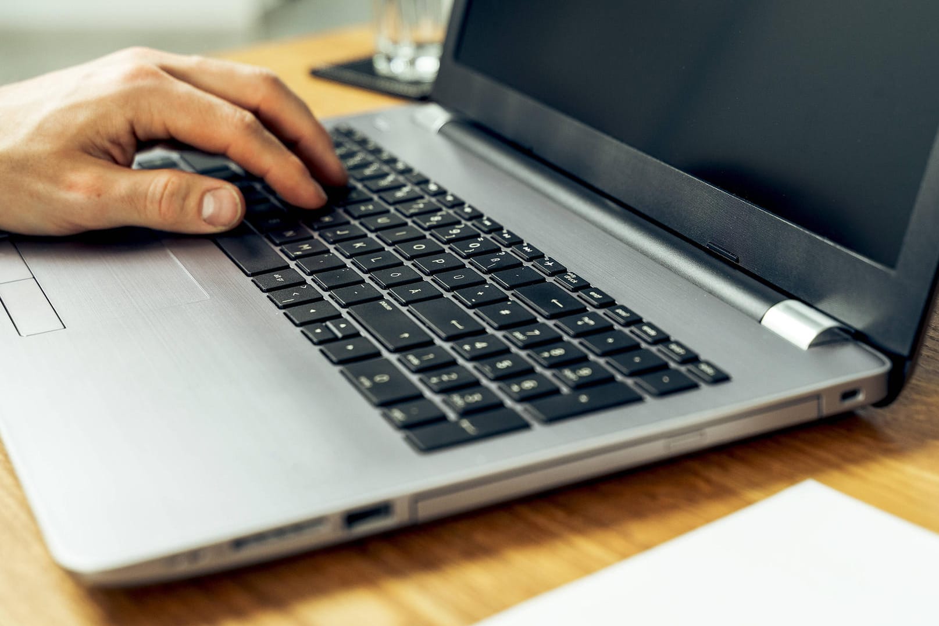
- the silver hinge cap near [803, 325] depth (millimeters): 497
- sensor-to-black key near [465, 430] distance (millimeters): 448
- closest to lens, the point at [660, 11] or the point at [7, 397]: point at [7, 397]
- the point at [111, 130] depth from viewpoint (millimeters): 614
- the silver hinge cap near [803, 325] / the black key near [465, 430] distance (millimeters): 130
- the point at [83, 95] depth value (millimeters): 616
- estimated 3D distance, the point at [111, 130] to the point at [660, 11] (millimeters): 236
